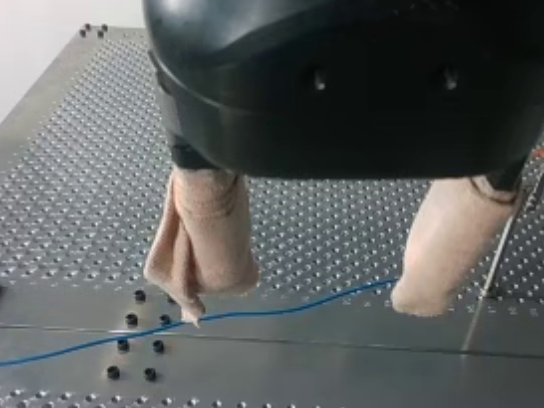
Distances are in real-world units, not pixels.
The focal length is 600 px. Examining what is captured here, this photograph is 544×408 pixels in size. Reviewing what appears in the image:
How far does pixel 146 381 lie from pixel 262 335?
0.11 meters

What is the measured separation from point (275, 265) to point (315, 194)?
0.14 metres

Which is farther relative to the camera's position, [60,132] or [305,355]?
[60,132]

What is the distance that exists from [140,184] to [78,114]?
199 millimetres

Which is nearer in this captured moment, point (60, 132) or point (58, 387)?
point (58, 387)

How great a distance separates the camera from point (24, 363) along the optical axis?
0.51m

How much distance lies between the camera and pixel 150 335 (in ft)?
1.76

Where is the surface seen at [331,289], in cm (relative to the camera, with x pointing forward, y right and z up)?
(58.8, 5.9, -8.4)

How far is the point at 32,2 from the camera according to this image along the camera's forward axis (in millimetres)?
1551

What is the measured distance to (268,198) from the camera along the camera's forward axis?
709 millimetres

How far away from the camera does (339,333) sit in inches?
21.32

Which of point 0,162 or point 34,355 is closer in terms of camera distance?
point 34,355

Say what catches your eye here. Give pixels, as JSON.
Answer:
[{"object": "blue cable", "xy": [70, 349]}]

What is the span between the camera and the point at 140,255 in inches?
24.43

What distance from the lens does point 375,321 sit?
1.819 feet

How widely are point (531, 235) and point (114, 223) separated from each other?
45.9 cm

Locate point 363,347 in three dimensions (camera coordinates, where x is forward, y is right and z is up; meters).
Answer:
(0.529, 0.081, -0.127)

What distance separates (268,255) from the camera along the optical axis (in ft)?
2.05
